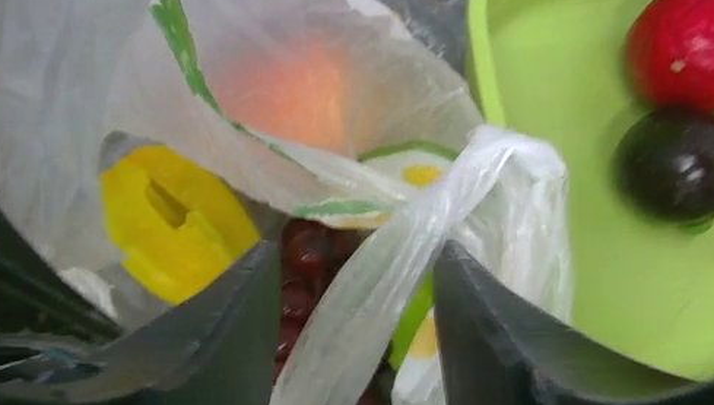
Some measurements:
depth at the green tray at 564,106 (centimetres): 37.3
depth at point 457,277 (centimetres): 11.9
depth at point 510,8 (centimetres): 36.1
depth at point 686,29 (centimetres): 32.4
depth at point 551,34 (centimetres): 37.8
